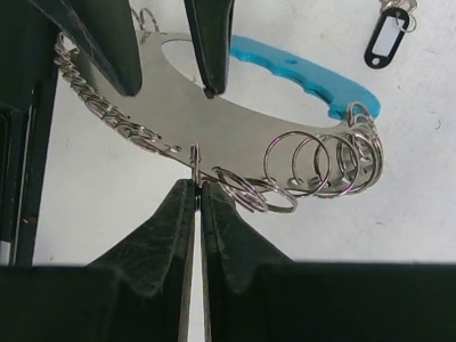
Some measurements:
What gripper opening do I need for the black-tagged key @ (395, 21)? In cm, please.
2.2cm
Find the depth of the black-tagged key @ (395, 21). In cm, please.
33.5cm
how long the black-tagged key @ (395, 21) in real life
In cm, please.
4.8cm
